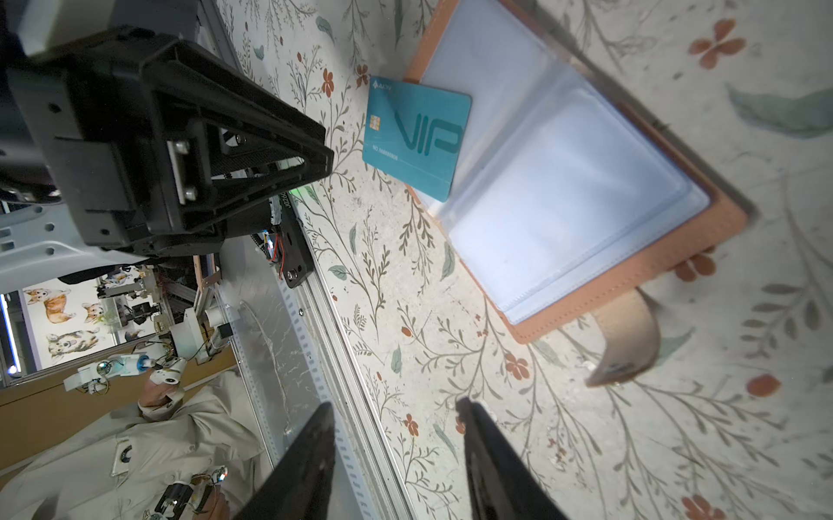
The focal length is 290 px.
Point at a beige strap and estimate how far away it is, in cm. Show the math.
Location: (626, 320)
Opposite edges: (621, 382), (628, 291)
Apparent size = sqrt((628 - 621)**2 + (382 - 291)**2) = 91 px
Physical size ~ 4.2 cm
Depth = focal length * physical size / apparent size = 290 * 4.2 / 91 = 13.4 cm
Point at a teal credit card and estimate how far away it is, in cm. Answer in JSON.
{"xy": [418, 116], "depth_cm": 17.8}
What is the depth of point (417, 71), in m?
0.177
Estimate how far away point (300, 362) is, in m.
0.418
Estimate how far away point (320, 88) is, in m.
0.253
